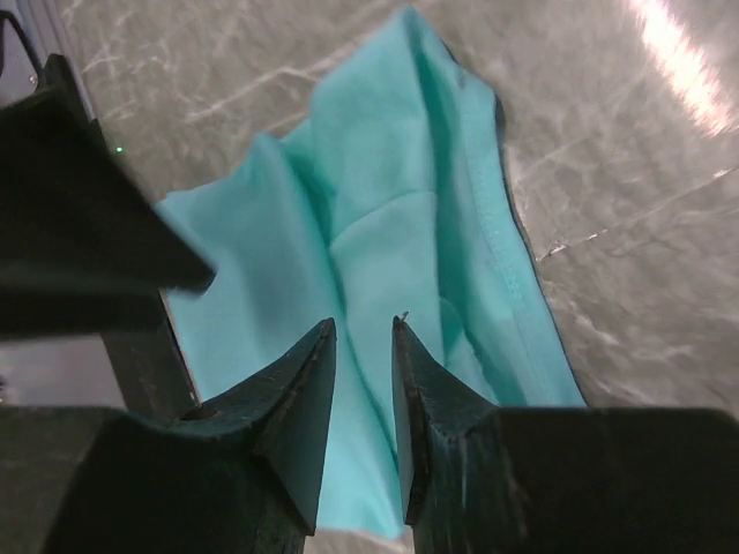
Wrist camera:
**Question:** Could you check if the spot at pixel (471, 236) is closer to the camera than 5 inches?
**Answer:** no

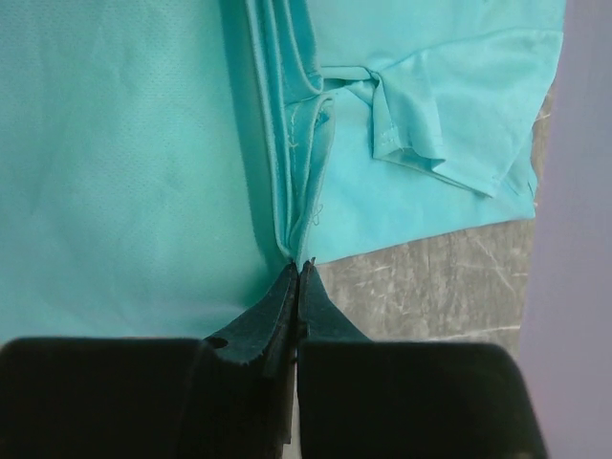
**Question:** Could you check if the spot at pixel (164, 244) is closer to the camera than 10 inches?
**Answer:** yes

